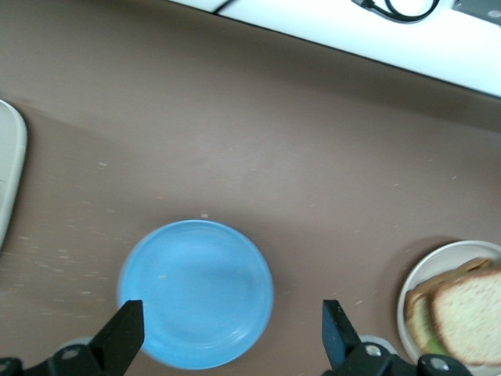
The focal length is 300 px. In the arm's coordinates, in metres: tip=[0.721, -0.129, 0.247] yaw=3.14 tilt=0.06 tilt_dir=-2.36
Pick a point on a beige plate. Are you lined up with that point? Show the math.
Beige plate: pixel (448, 258)
Spot straight below the gripper: (238, 227)
Error right in the image ≈ 0.300 m
Error up in the image ≈ -0.053 m
Image right, in the arm's axes = (cos(yaw), sin(yaw)) = (cos(3.14), sin(3.14)) = (-1.000, 0.002)
Image up, in the arm's axes = (-sin(yaw), cos(yaw)) = (-0.002, -1.000)
Move = error right · image right + error up · image up = 0.300 · (-1.000, 0.002) + (-0.053) · (-0.002, -1.000) = (-0.300, 0.054) m
Target = tip + move = (0.721, -0.129) + (-0.300, 0.054) = (0.421, -0.075) m
Distance to move = √((-0.300)² + 0.054²) = 0.305 m
Lined up (within 0.02 m)? 0.305 ≥ 0.02, so no
